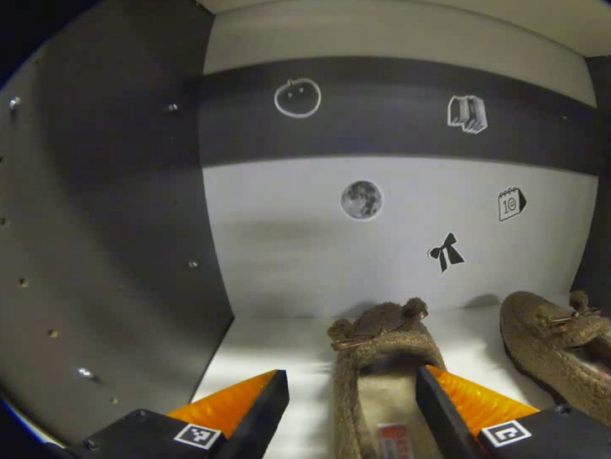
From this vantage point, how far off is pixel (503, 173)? 22.7 centimeters.
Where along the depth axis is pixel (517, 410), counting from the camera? 5.7 centimeters.
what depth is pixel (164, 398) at 14.6 centimeters.
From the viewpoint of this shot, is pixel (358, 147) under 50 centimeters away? Yes.
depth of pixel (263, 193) 26.9 centimeters.
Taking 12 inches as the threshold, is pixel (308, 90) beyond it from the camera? No.
